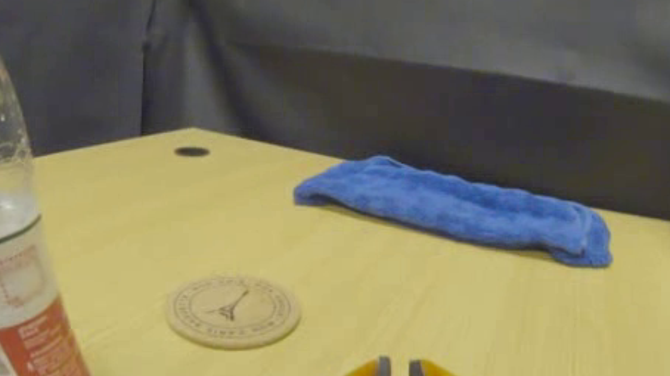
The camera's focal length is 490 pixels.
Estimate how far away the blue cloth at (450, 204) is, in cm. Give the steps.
Real size ≈ 32.9 cm
Endpoints: (318, 174), (608, 240)
Size in pixels = sqrt((608 - 318)^2 + (240 - 174)^2) = 297 px
Distance = focal length * real size / size in pixels = 490 * 32.9 / 297 = 54.3 cm
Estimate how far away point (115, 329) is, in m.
0.24
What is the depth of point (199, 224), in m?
0.43
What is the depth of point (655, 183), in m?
0.57
